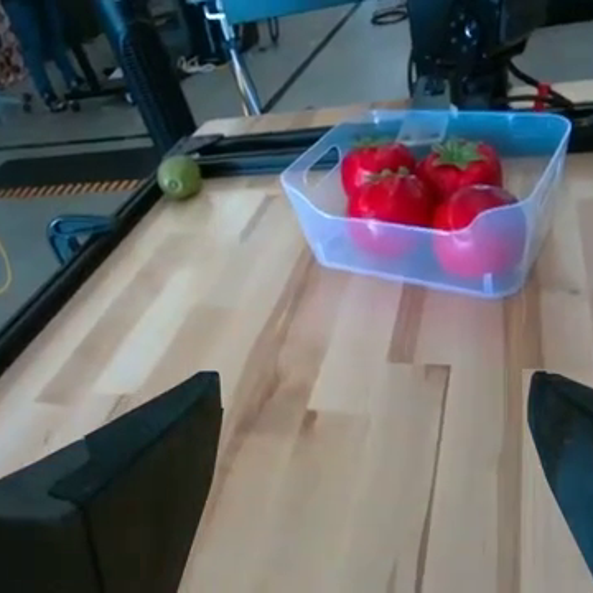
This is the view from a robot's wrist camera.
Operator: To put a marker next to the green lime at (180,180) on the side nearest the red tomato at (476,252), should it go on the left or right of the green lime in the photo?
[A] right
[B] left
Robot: [A] right
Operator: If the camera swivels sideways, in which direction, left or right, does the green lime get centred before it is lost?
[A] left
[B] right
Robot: [A] left
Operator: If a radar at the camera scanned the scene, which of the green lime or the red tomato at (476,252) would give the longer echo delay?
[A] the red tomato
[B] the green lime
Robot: [B] the green lime
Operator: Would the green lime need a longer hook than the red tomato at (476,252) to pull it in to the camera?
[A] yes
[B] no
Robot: [A] yes
